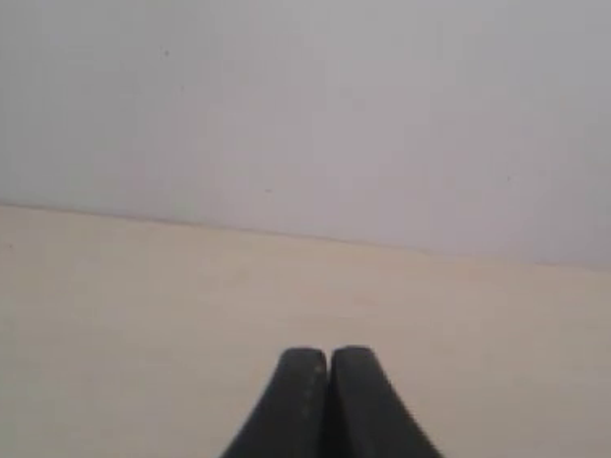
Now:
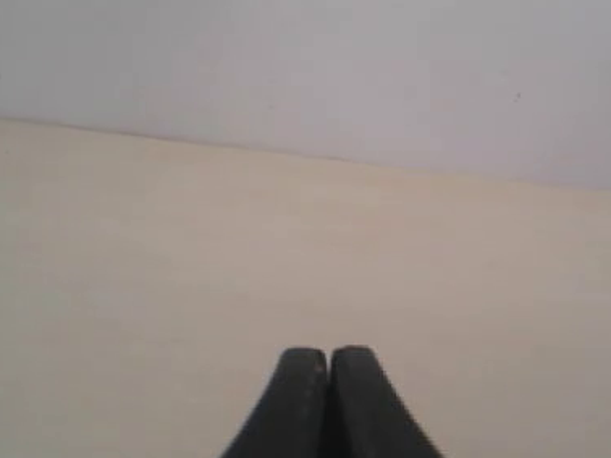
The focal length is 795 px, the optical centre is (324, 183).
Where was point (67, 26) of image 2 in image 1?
[74, 116]
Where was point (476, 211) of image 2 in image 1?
[471, 290]
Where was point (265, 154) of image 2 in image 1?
[266, 235]
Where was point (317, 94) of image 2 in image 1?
[315, 177]
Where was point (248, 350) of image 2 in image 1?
hidden
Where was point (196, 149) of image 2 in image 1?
[198, 231]
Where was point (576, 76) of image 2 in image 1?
[565, 159]
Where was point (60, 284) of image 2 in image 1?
[65, 373]
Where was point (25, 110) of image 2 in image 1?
[32, 195]
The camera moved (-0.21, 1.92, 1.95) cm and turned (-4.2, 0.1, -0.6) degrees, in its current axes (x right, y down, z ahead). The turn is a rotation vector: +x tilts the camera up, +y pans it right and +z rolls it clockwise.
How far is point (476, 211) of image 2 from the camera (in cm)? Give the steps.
Match in image 1: (471, 290)
Lens distortion: small
Without the rotation = (471, 290) rotated by (4.2, -0.1, 0.6) degrees = (468, 233)
Disparity in y = 233 - 211 = 22 px
Pixels from centre = 233 - 183 = 50 px
Depth = (focal length · move down - pixels from centre · move ahead) / disparity = (795 · 1.92 - 50 · 1.95) / 22 = (1526.4 - 97.5) / 22 = 1428.9 / 22 = 65.0 cm
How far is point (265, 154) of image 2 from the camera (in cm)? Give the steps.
Match in image 1: (266, 235)
Lens distortion: small
Without the rotation = (266, 235) rotated by (4.2, -0.1, 0.6) degrees = (264, 176)
Disparity in y = 176 - 154 = 22 px
Pixels from centre = 176 - 183 = -7 px
Depth = (focal length · move down - pixels from centre · move ahead) / disparity = (795 · 1.92 - (-7) · 1.95) / 22 = (1526.4 - (-13.65)) / 22 = 1540.05 / 22 = 70.0 cm
